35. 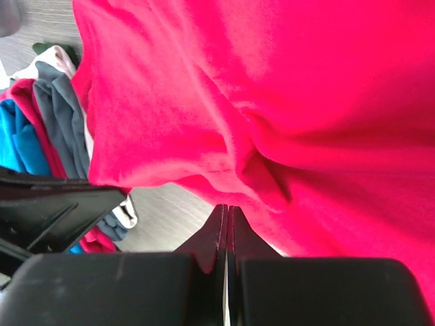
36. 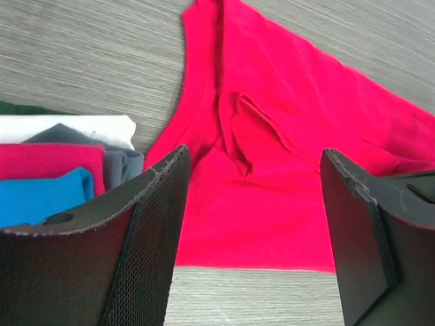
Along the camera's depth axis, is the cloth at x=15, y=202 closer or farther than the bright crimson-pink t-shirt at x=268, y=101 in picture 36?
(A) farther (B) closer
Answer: B
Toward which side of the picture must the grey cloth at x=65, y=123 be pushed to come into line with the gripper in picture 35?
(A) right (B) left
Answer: A
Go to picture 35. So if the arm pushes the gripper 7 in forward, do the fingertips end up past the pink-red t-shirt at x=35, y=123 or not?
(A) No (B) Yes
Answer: B
